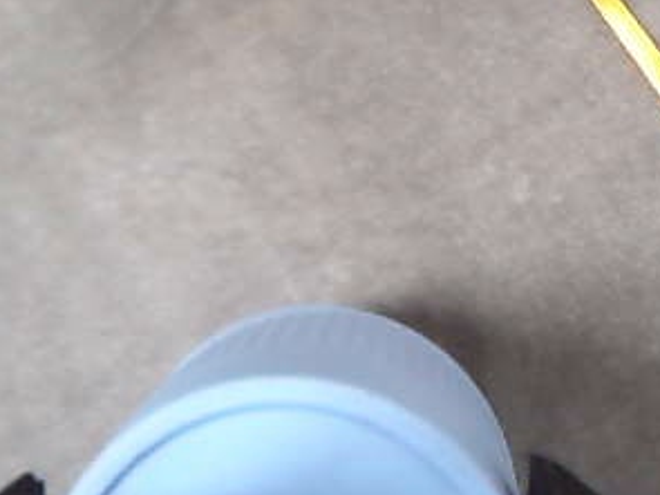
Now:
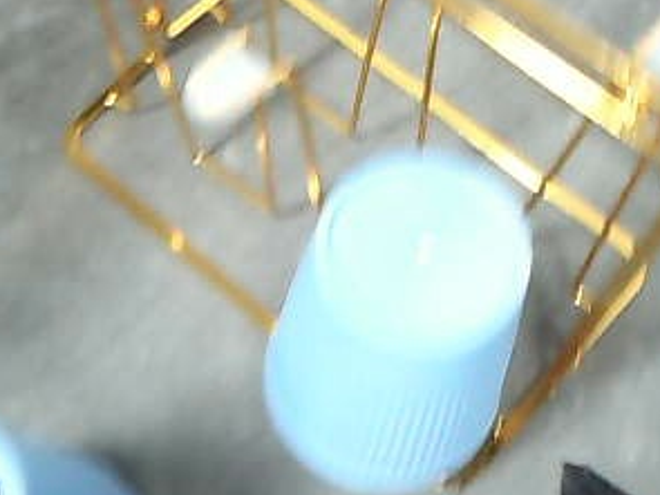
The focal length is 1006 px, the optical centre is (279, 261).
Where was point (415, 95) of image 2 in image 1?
out of view
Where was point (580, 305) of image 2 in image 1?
out of view
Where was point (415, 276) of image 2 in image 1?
out of view
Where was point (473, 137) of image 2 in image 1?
out of view
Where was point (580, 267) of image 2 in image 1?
out of view
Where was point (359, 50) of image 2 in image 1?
out of view
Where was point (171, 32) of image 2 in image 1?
out of view
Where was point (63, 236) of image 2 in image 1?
out of view
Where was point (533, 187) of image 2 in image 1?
out of view
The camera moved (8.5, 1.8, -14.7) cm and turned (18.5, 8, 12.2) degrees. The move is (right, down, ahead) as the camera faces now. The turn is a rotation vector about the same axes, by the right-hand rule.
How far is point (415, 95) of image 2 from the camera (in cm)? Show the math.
Match in image 1: out of view, so can't triangulate
Depth by eye ≈ 44.8 cm
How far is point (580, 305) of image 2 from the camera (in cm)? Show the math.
Match in image 1: out of view, so can't triangulate
Depth by eye ≈ 40.5 cm
